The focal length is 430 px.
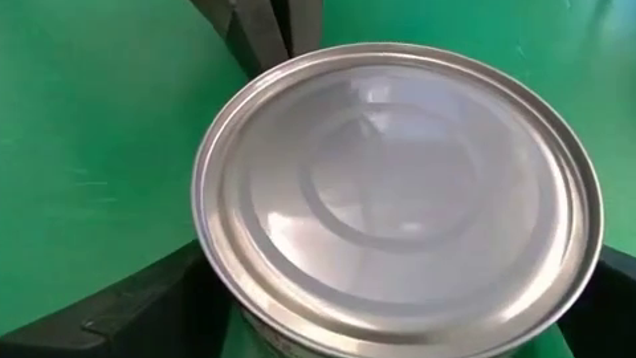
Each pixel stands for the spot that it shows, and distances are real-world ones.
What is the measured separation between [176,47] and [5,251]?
10.5 centimetres

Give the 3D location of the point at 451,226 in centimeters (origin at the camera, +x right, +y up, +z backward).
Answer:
(2.6, -0.9, -8.2)

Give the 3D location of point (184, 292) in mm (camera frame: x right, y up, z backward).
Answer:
(-25, -21, -82)

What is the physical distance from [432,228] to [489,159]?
2.1 cm

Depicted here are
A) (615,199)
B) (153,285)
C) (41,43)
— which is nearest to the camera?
(153,285)

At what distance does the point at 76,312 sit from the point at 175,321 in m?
0.017

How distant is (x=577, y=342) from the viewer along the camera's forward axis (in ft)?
0.282

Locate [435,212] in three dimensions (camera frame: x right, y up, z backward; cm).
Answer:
(2.3, -0.7, -8.4)

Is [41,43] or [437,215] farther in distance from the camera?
[41,43]

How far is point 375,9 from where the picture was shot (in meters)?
0.208

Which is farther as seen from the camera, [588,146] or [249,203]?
[588,146]

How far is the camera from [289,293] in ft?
0.249

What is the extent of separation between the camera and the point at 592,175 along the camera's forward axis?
8.6 cm

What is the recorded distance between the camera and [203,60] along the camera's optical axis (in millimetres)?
184

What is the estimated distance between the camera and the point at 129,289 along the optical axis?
75 millimetres

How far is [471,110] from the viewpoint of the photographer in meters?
0.095

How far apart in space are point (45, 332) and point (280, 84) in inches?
2.63

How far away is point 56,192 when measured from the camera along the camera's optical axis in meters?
0.139

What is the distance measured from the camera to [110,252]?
12.4 centimetres

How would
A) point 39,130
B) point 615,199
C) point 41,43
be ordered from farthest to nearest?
point 41,43
point 39,130
point 615,199

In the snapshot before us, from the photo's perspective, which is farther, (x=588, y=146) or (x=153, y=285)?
(x=588, y=146)

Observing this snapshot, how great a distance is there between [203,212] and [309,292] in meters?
0.026
